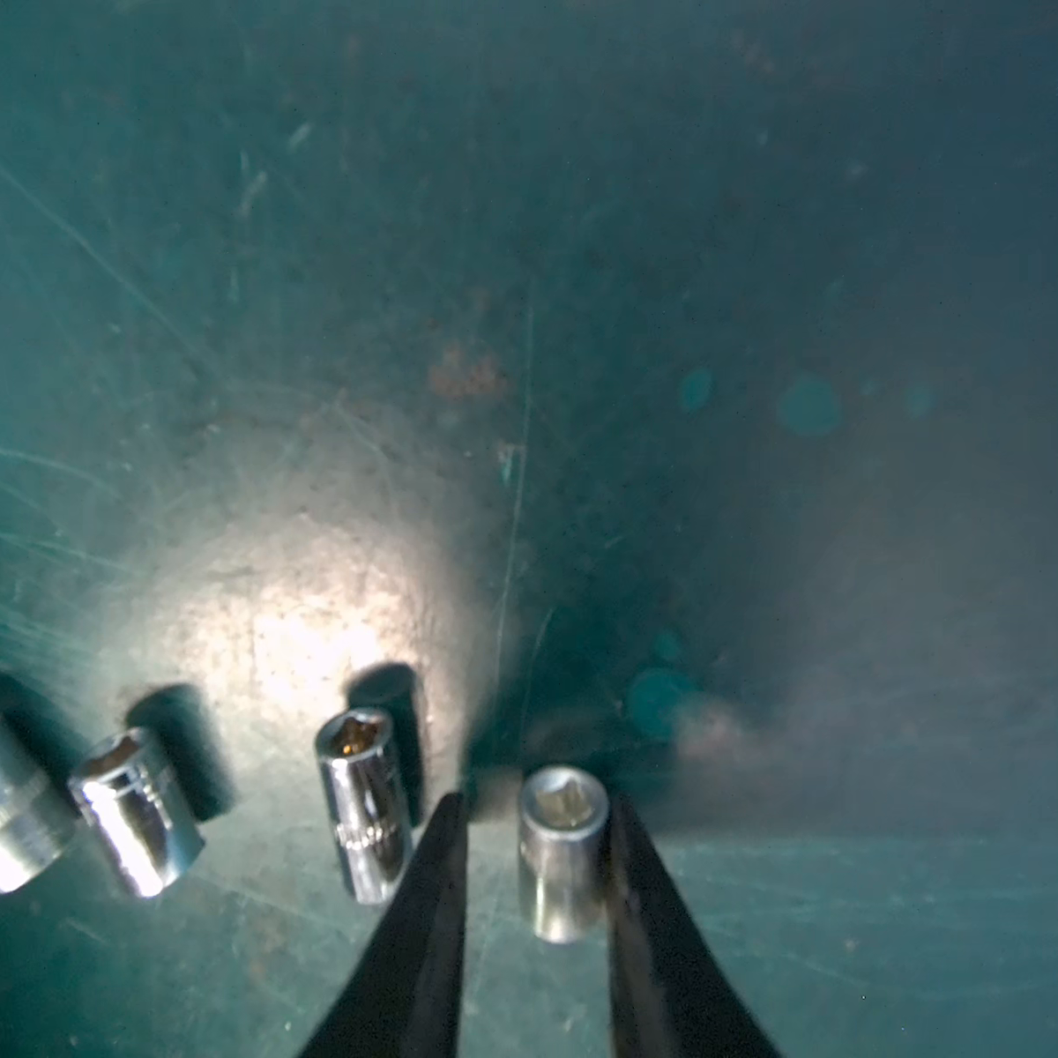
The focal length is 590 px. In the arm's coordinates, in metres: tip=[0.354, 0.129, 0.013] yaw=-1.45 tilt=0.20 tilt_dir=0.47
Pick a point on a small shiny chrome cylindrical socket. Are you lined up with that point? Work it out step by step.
Small shiny chrome cylindrical socket: pixel (563, 799)
Where the gripper would land: (519, 852)
Error right in the image ≈ 0.007 m
Error up in the image ≈ 0.013 m
Image right, in the arm's axes = (cos(yaw), sin(yaw)) = (cos(-1.45), sin(-1.45)) = (0.121, -0.993)
Image up, in the arm's axes = (-sin(yaw), cos(yaw)) = (0.993, 0.121)
Move = error right · image right + error up · image up = 0.007 · (0.121, -0.993) + 0.013 · (0.993, 0.121) = (0.014, -0.005) m
Goal = tip + move = (0.354, 0.129) + (0.014, -0.005) = (0.368, 0.124) m
Distance to move = √(0.014² + (-0.005)²) = 0.015 m
Lined up (within 0.02 m)? 0.015 < 0.02, so yes
